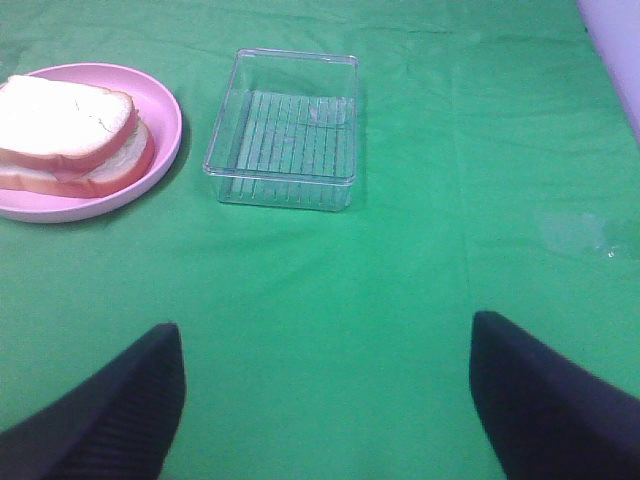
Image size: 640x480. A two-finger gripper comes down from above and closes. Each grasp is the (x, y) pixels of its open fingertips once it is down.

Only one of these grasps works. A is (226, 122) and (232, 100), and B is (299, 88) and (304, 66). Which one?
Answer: B

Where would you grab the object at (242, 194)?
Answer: [[211, 122], [239, 138]]

